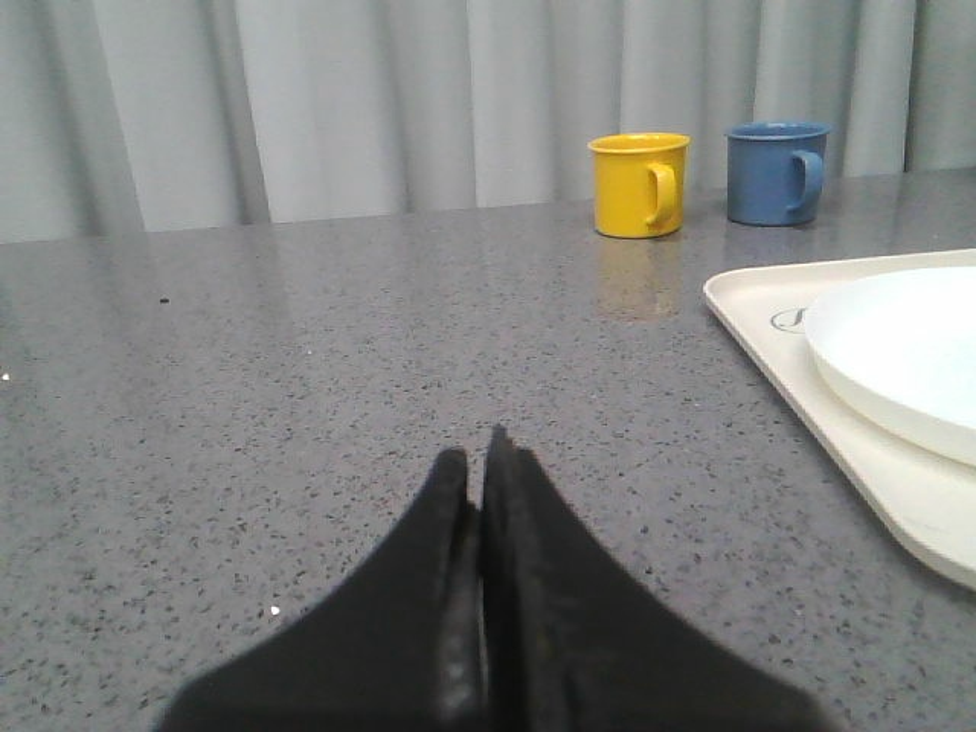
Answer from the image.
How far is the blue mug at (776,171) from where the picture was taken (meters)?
0.547 m
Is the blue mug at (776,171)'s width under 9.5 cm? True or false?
true
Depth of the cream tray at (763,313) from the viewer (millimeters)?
406 mm
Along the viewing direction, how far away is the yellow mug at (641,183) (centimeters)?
54.4 cm
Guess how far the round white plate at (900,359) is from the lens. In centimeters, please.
34.0 cm
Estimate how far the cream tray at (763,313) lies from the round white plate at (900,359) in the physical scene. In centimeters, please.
7.8 cm
